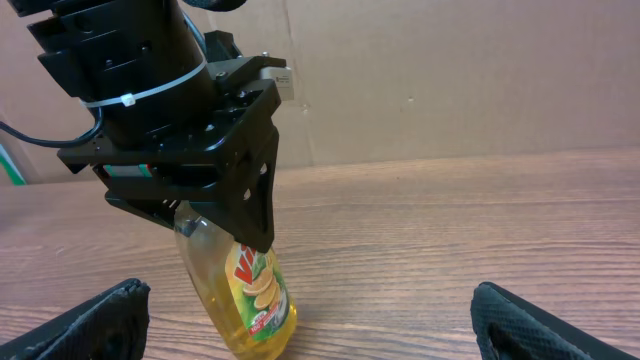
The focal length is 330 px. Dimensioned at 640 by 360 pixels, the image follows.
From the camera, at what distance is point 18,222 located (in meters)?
0.630

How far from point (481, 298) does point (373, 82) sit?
52.1 centimetres

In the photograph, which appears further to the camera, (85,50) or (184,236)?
(184,236)

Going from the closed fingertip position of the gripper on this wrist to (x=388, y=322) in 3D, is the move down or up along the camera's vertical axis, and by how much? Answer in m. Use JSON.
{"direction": "down", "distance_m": 0.099}

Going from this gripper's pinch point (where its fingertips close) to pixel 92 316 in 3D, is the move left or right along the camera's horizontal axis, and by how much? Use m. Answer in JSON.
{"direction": "left", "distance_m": 0.050}

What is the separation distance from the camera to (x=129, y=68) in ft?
0.416

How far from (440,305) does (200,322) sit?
0.243 metres

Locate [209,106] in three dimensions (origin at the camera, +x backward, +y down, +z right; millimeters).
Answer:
(-156, -35, -52)

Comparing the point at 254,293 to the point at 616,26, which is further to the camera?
the point at 616,26

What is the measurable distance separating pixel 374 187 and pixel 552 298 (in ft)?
0.950

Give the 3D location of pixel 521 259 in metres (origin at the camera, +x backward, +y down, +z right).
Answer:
(-0.346, 0.087, 0.220)

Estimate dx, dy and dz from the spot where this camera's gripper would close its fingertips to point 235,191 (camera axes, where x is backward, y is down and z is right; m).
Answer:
(-0.059, -0.029, -0.038)

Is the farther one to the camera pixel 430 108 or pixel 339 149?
pixel 339 149

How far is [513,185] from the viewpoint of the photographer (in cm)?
48.1

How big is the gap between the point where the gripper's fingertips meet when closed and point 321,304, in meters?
0.257

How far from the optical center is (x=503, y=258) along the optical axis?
13.82 inches

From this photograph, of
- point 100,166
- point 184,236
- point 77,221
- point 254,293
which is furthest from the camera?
point 77,221

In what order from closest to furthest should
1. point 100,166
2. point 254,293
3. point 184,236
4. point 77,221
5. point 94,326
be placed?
point 94,326 < point 100,166 < point 184,236 < point 254,293 < point 77,221

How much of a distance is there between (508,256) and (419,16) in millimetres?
376

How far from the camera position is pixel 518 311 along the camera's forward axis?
0.074 m

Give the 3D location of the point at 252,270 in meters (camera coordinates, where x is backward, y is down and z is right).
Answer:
(-0.209, 0.059, -0.042)

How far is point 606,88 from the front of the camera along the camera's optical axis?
50.1cm

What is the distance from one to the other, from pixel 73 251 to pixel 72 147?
443 mm

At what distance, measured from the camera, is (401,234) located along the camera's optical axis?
416 mm

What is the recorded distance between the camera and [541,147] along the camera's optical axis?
0.560m

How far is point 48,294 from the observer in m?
0.415

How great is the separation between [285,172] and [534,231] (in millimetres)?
429
